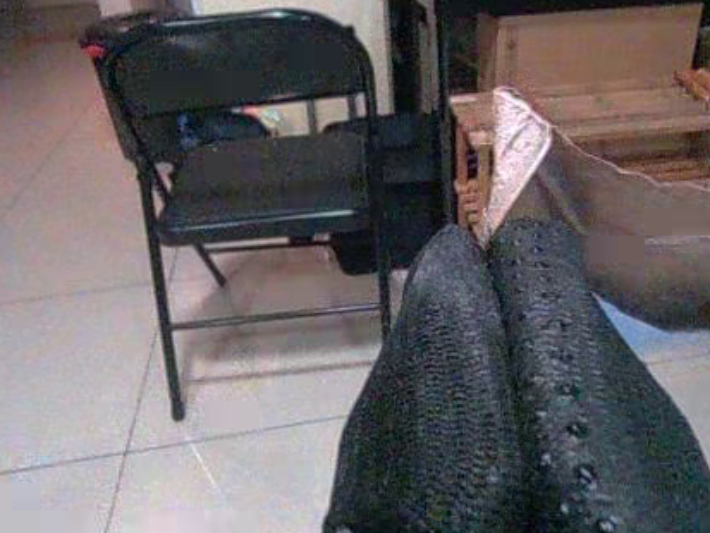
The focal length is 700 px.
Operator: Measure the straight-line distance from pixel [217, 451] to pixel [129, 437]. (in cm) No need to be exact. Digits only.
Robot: 17
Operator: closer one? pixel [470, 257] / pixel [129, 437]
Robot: pixel [470, 257]
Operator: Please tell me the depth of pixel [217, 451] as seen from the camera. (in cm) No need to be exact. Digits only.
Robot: 122
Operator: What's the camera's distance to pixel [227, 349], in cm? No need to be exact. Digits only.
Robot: 143
